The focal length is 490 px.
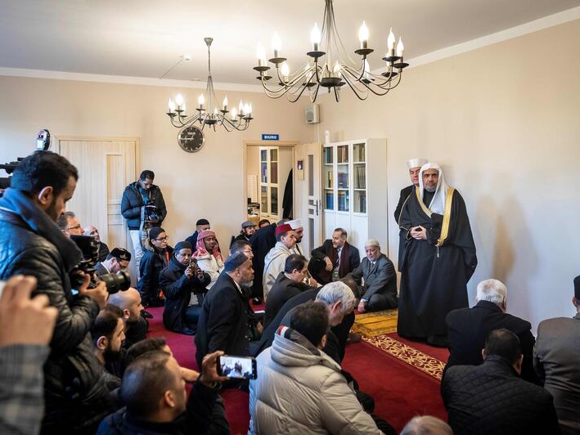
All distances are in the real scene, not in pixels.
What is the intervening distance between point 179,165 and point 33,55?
2.47m

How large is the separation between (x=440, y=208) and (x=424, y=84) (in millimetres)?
1919

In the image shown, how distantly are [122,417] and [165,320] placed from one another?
380 centimetres

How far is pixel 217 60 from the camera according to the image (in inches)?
243

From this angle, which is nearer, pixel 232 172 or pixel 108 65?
pixel 108 65

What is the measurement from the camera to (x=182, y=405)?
154 cm

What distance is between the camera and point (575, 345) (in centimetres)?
232

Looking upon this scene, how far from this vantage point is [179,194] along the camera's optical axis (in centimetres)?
758

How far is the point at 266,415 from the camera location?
204 centimetres

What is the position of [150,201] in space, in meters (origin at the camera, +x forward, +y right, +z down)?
(7.06, -2.02, -0.23)

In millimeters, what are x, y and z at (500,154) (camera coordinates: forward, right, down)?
(5068, 2180, -657)

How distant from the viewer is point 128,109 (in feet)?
23.6

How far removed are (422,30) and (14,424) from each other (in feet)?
16.7

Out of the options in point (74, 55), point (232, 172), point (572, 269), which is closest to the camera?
point (572, 269)

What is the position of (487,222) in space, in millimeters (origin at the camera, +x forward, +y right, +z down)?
(5227, 2109, 57)

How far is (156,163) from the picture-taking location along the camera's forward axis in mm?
7406

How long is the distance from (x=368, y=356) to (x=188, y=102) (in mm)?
4908

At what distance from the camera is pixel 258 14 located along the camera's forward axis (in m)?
4.41

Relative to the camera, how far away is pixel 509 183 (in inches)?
196

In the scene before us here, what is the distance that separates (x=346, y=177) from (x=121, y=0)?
4.06 meters

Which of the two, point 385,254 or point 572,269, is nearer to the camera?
point 572,269

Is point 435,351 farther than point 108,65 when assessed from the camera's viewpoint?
No

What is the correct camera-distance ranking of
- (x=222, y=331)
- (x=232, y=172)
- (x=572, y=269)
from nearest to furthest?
1. (x=222, y=331)
2. (x=572, y=269)
3. (x=232, y=172)
